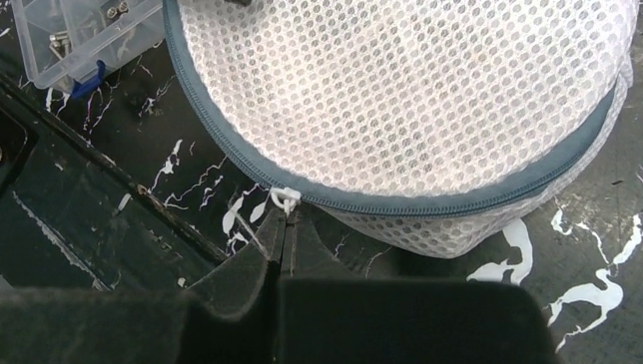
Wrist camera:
sensor-to-point at [74, 244] distance	323 millimeters.
distance from camera to the point at [61, 198]	334 millimeters.
estimated depth of the point at [54, 275]	323 millimeters.
which nearer the point at [119, 269] vs the point at [627, 187]	The point at [627, 187].
camera range to the point at [114, 198]	317 millimeters.
range to the point at [558, 263]	220 millimeters.
